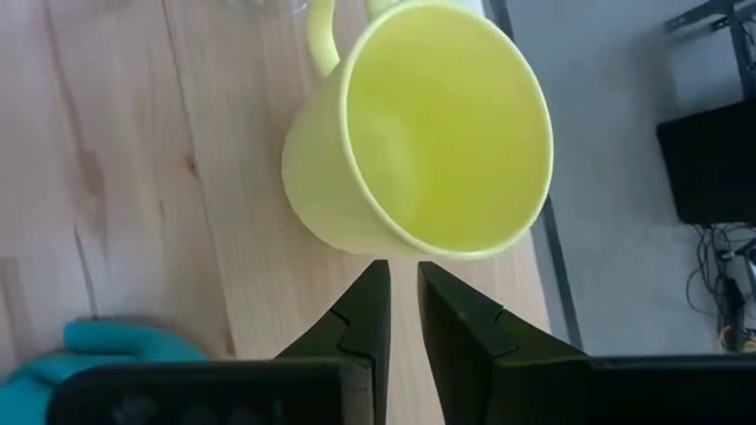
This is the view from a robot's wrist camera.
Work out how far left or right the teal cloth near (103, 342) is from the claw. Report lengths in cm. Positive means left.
+18.7
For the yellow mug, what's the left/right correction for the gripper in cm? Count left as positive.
-1.0
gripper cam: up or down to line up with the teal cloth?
down
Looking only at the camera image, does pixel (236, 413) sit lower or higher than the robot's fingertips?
lower
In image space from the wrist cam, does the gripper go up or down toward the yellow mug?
up
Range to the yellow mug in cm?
18.5
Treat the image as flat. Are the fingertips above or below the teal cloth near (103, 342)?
above
